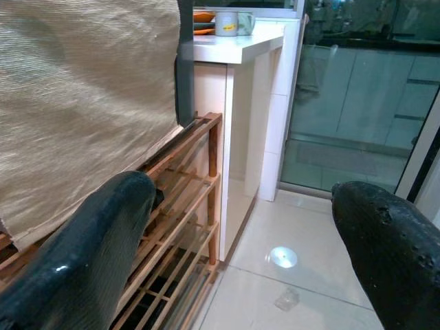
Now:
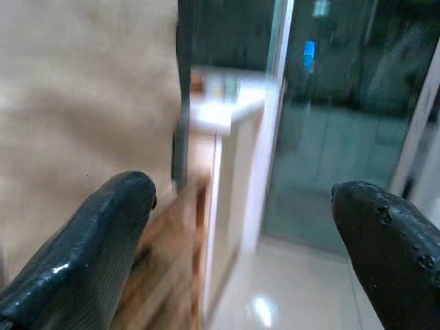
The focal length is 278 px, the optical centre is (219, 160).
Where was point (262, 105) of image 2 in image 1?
[279, 42]
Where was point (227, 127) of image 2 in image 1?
[238, 61]
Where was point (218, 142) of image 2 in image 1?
[230, 79]
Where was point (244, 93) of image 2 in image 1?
[259, 30]
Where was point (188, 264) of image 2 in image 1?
[202, 208]
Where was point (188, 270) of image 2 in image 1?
[204, 212]
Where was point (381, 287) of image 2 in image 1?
on the gripper
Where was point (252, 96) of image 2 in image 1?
[268, 33]
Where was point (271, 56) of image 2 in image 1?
out of view
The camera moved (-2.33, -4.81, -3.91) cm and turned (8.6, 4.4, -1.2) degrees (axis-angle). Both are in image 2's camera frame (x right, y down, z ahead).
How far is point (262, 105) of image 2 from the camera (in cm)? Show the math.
In image 1: (279, 42)
Lens distortion: small
Corrected for the turn = (279, 42) rotated by (-8.6, -4.4, 1.2) degrees = (256, 91)
Shift in y = 91 − 105 = -14 px
Pixels from centre = 91 − 160 = -69 px
Depth = (focal length × move down − pixels from centre × move ahead) / shift = (278 × (-4.81) − (-69) × (-3.91)) / (-14) = (-1337.18 − 269.79) / (-14) = -1606.97 / (-14) = 114.8 cm
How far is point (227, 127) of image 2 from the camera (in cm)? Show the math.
In image 1: (238, 61)
Lens distortion: small
Corrected for the turn = (238, 61) rotated by (-8.6, -4.4, 1.2) degrees = (218, 106)
Shift in y = 106 − 127 = -21 px
Pixels from centre = 106 − 160 = -54 px
Depth = (focal length × move down − pixels from centre × move ahead) / shift = (278 × (-4.81) − (-54) × (-3.91)) / (-21) = (-1337.18 − 211.14) / (-21) = -1548.32 / (-21) = 73.7 cm
